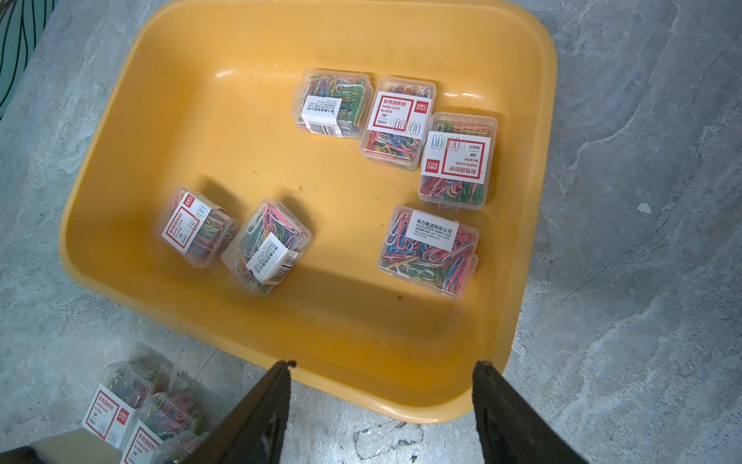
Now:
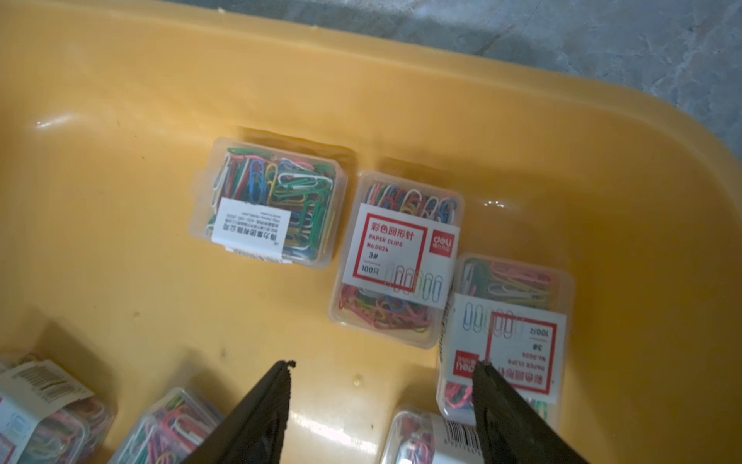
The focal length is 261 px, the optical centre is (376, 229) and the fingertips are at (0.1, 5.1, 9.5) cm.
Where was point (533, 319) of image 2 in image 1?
[471, 141]
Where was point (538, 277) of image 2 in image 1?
[478, 126]
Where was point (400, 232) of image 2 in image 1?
[398, 103]
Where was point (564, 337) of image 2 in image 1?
[488, 149]
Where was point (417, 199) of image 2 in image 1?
[410, 90]
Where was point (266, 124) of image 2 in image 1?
[330, 63]
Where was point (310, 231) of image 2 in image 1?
[351, 114]
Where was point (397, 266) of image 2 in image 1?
[396, 119]
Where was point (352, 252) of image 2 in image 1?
[373, 114]
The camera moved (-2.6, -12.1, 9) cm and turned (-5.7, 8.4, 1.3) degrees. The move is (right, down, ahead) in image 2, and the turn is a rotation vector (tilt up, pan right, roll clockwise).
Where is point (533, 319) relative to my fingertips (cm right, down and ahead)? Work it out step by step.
In image 1: (471, 141)
Lens distortion: small, but non-square pixels can throw off triangulation
Estimated depth ≈ 11.2 cm
Right of the camera ≈ 6.7 cm
Down from the camera ≈ 3.6 cm
Offset = (right, down, depth) − fingertips = (6.7, 3.6, 11.2) − (0.1, 5.1, 9.5) = (6.6, -1.5, 1.7) cm
Would closing now pinch that exact spot? no
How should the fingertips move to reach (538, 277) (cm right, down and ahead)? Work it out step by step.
In image 1: (478, 126)
Lens distortion: small, but non-square pixels can throw off triangulation
Estimated depth ≈ 11.8 cm
Right of the camera ≈ 7.3 cm
Down from the camera ≈ 2.0 cm
Offset = (right, down, depth) − fingertips = (7.3, 2.0, 11.8) − (0.1, 5.1, 9.5) = (7.2, -3.1, 2.3) cm
Would closing now pinch that exact spot? no
